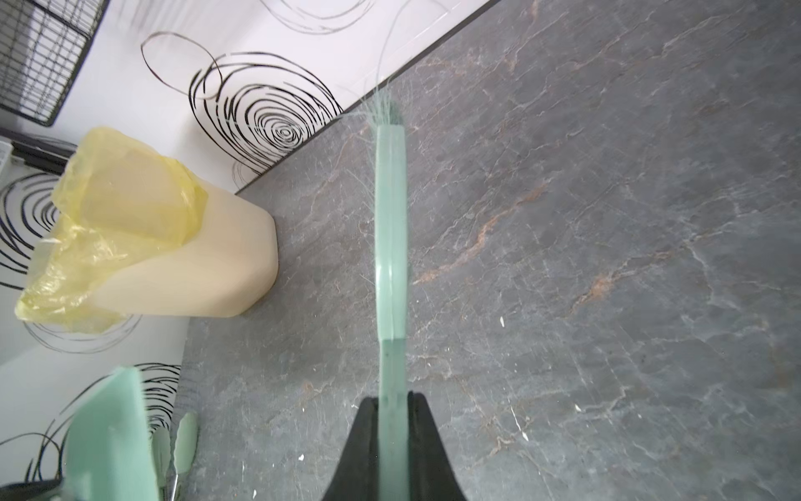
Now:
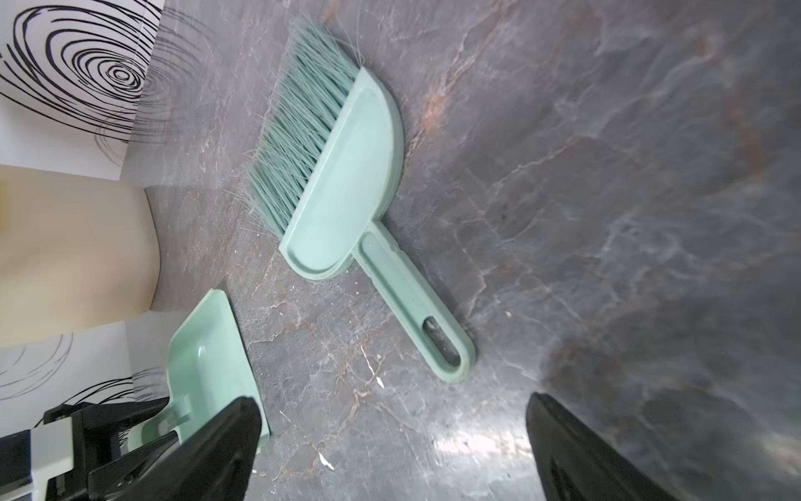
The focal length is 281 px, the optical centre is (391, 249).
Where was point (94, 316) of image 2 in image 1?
[210, 309]
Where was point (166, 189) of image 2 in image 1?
[307, 229]
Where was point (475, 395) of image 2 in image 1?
[608, 460]
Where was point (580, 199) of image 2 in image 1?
[693, 368]
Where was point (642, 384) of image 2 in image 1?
[722, 474]
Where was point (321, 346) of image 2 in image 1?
[470, 398]
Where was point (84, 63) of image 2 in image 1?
[266, 119]
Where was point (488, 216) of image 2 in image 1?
[632, 357]
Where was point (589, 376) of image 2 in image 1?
[690, 464]
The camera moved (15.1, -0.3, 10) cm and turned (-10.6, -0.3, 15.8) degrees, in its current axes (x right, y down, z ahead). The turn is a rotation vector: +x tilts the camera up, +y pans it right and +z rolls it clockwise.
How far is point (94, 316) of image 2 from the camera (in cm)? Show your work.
Match in image 1: (210, 309)
Lens distortion: small
Without the rotation = (210, 309) rotated by (10.6, 0.3, -15.8) degrees = (234, 301)
Parallax in x = 234 - 94 = 140 px
Pixels from centre = 234 - 391 = -157 px
Depth = (focal length * move right - pixels from centre * move ahead) / parallax = (281 * 15.1 - (-157) * 10) / 140 = (4243.1 - (-1570)) / 140 = 5813.1 / 140 = 41.5 cm
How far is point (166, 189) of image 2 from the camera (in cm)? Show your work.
Match in image 1: (307, 229)
Lens distortion: small
Without the rotation = (307, 229) rotated by (10.6, 0.3, -15.8) degrees = (297, 201)
Parallax in x = 297 - 166 = 131 px
Pixels from centre = 297 - 391 = -94 px
Depth = (focal length * move right - pixels from centre * move ahead) / parallax = (281 * 15.1 - (-94) * 10) / 131 = (4243.1 - (-940)) / 131 = 5183.1 / 131 = 39.6 cm
